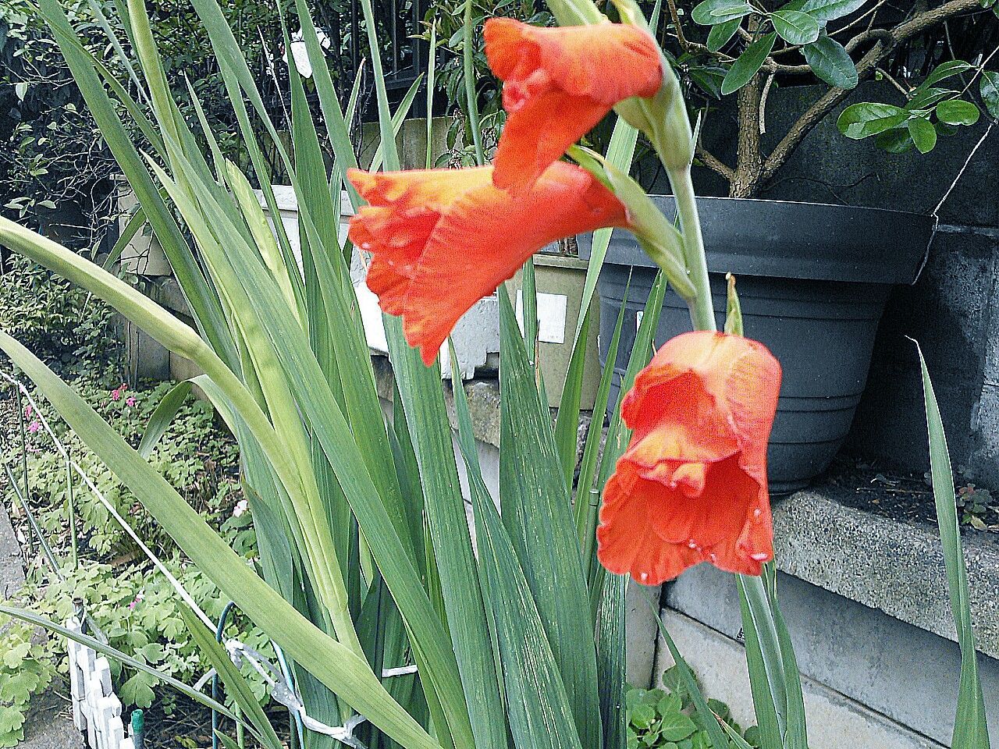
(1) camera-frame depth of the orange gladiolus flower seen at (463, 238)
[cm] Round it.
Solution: 47 cm
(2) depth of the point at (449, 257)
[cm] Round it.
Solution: 47 cm
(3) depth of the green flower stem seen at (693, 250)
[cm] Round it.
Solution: 48 cm
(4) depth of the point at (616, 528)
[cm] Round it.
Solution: 48 cm
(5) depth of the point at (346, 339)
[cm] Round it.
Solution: 71 cm
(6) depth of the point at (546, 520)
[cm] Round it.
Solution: 67 cm
